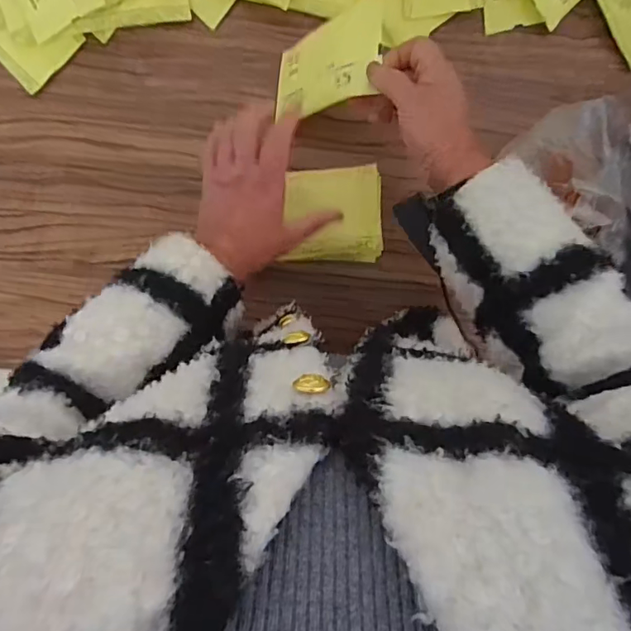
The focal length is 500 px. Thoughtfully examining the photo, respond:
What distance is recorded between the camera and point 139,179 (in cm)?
59.3

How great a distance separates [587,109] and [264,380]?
0.380 metres

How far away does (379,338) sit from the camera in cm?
38.1

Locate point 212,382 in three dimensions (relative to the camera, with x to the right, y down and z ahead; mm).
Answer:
(-60, 40, 296)

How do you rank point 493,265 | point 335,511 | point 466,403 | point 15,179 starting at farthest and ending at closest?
point 15,179, point 493,265, point 466,403, point 335,511

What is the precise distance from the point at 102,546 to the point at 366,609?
3.86 inches

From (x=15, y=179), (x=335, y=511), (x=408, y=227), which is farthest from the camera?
(x=15, y=179)

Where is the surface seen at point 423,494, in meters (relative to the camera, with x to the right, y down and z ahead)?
(0.043, 0.072, 0.200)

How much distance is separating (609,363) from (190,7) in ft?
1.796

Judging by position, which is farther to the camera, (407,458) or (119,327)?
(119,327)

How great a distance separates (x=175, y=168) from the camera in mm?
589

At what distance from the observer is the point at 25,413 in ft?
1.108

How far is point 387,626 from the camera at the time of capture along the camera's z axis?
0.175 m

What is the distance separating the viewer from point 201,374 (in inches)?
12.04

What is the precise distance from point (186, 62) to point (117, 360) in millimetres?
381

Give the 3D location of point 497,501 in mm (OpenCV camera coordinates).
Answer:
(72, 73, 196)

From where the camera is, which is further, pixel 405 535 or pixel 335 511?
pixel 335 511

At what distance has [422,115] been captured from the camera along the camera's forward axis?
0.398m

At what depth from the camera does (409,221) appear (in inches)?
17.22

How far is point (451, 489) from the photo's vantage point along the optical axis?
20.3 cm

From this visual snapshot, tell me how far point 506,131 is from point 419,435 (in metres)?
0.465

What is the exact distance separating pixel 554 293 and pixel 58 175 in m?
0.548

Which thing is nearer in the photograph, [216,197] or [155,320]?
[155,320]
